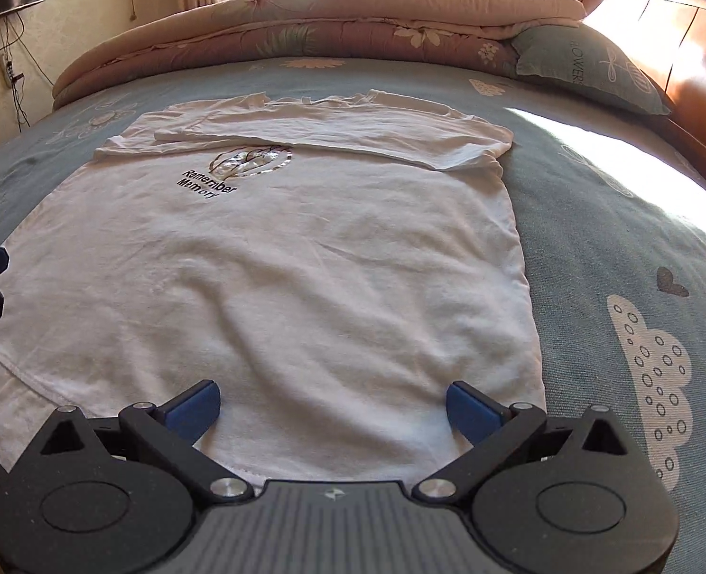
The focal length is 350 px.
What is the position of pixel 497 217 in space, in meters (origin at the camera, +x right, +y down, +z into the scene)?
(0.105, -0.051, 0.239)

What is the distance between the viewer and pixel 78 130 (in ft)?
1.636

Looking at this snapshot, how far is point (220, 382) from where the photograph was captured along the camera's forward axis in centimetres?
14.9

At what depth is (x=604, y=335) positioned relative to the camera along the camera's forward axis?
0.171m

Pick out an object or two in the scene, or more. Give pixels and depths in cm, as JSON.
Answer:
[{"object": "pink quilt", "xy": [298, 29], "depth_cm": 76.2}, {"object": "blue-grey pillow", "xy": [588, 67], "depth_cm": 56.7}]

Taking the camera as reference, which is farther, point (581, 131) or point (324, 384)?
point (581, 131)

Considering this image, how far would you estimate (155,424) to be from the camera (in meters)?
0.074

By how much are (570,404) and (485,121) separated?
36.2 cm

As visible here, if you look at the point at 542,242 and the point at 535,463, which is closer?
the point at 535,463

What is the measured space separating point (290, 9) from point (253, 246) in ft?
2.932

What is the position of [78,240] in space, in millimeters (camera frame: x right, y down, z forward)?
(-225, -41, 226)

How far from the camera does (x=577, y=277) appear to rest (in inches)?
8.05

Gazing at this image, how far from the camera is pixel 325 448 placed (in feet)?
0.421

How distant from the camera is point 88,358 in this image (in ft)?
0.499

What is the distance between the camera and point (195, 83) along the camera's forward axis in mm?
624

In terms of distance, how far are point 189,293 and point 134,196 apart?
0.519ft

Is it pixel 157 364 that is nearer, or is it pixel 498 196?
pixel 157 364

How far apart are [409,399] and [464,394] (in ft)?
0.088
